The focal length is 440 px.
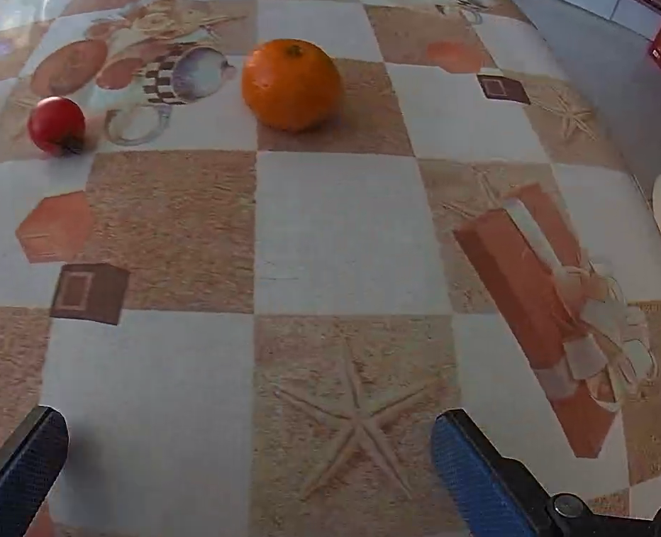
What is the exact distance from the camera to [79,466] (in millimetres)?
96

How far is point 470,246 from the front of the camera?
5.89 inches

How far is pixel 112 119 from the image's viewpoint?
0.157 meters

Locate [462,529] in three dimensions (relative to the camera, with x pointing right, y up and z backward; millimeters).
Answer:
(41, -72, -105)

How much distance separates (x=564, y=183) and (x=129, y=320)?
18.0 cm

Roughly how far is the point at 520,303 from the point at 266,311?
8.6cm

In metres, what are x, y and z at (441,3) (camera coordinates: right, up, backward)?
(0.079, 0.168, -0.239)

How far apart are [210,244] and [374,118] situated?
0.291ft

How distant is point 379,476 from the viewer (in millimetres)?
109

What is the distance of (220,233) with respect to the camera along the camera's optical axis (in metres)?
0.138

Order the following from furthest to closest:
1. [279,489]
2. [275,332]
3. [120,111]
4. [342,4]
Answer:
[342,4] → [120,111] → [275,332] → [279,489]

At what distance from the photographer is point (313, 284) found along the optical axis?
0.440ft

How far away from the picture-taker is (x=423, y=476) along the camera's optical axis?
0.111 meters

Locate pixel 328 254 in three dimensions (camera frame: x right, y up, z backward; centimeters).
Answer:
(-0.1, 0.4, -14.0)

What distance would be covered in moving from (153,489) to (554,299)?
0.469ft

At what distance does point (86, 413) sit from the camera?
0.103m

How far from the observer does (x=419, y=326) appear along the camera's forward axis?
13.2 cm

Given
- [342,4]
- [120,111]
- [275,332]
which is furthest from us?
[342,4]

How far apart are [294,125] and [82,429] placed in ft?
0.412

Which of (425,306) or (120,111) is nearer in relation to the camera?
(425,306)

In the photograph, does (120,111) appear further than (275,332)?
Yes

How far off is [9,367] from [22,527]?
0.189 feet

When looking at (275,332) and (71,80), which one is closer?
(275,332)
